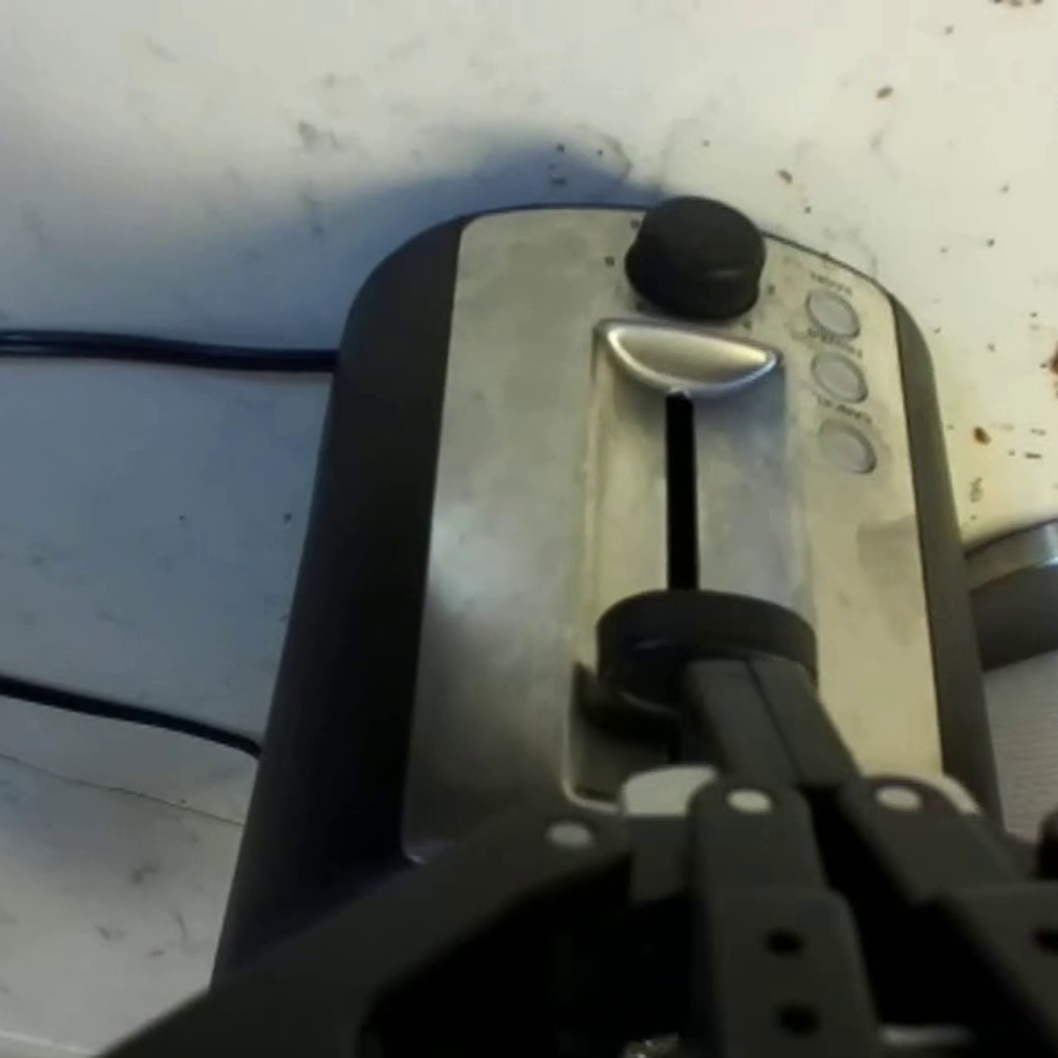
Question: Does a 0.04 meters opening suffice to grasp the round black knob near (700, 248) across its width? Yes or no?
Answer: yes

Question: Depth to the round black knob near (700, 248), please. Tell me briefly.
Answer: About 0.255 meters.

